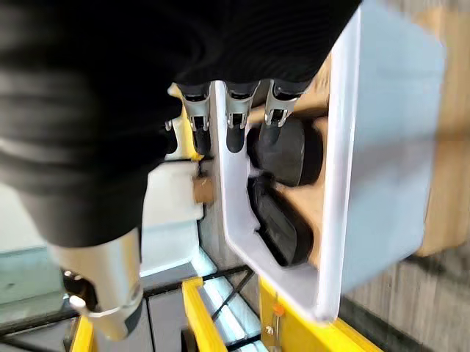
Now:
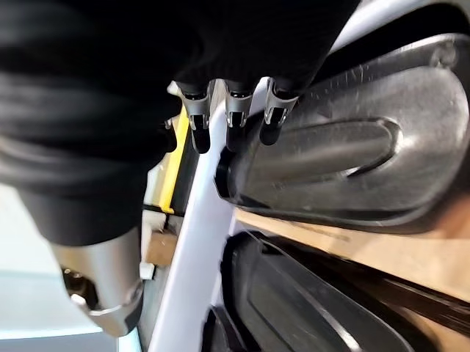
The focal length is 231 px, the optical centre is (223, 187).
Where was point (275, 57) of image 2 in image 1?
on the gripper
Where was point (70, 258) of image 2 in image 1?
on the gripper
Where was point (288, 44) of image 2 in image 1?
on the gripper
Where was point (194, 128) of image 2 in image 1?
on the gripper
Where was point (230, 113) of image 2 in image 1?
on the gripper
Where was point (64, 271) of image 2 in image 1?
on the gripper
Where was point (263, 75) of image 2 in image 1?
on the gripper
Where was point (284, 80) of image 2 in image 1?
on the gripper
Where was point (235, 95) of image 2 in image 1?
on the gripper
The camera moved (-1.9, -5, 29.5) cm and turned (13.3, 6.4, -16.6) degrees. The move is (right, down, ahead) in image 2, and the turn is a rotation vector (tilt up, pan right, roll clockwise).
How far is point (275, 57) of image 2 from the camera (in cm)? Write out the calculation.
Same point in image 1: it moves with the camera, so can't triangulate
Depth by eye: about 7.1 cm
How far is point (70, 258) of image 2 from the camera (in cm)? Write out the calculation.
Same point in image 1: it moves with the camera, so can't triangulate
Depth by eye: about 5.6 cm
